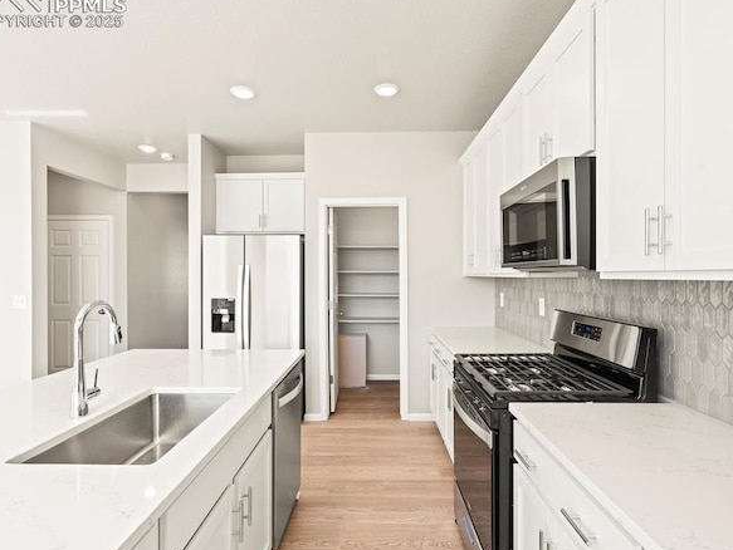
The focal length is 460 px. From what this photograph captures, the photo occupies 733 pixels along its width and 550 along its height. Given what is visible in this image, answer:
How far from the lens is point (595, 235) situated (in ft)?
5.59

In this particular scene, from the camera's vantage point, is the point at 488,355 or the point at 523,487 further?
the point at 488,355

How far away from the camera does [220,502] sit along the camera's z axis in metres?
1.39

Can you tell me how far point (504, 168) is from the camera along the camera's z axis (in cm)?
286

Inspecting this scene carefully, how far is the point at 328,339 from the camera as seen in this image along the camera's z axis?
4.37 m

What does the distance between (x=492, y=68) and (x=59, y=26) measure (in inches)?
98.2

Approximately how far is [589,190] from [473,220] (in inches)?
82.1

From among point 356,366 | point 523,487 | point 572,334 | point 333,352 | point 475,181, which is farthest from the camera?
point 356,366

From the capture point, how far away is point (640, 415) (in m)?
1.50

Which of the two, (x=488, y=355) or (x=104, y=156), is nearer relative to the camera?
(x=488, y=355)

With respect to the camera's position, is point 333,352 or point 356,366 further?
point 356,366

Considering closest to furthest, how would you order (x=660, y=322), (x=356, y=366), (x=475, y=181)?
(x=660, y=322) < (x=475, y=181) < (x=356, y=366)

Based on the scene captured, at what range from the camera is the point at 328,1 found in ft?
7.47

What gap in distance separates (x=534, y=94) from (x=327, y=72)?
1.40 meters

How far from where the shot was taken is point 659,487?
968 mm

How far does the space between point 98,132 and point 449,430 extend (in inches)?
161

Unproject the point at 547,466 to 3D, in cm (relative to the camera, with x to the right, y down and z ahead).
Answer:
(51, 54, 129)

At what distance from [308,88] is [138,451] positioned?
2.59 m

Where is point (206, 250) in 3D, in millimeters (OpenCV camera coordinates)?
(-1476, -225, 4314)

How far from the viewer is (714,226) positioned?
106 centimetres

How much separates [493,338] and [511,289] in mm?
586

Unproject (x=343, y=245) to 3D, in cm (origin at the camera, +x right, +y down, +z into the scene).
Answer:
(-28, -36, 575)

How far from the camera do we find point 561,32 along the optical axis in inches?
73.9
